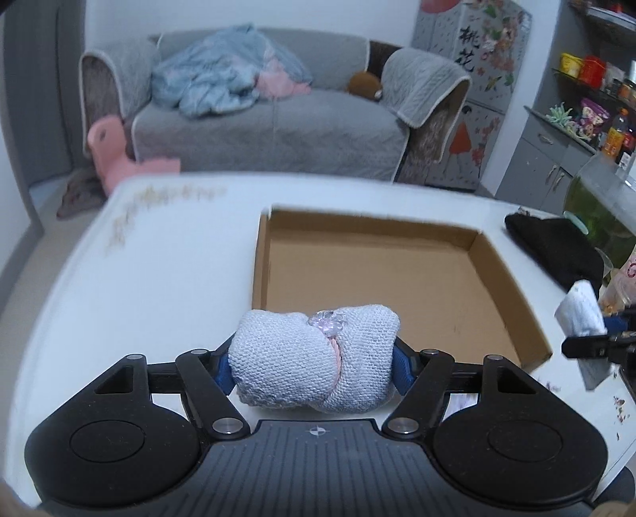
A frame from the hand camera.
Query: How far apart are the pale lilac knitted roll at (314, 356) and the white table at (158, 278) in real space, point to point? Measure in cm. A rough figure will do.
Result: 29 cm
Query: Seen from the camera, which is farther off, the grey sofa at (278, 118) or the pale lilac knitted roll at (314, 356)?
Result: The grey sofa
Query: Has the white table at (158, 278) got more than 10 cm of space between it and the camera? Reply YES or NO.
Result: YES
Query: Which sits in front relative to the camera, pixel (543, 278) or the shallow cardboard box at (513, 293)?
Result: The shallow cardboard box at (513, 293)
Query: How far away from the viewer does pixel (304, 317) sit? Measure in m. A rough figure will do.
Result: 0.13 m
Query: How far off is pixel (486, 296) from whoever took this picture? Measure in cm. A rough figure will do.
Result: 39 cm
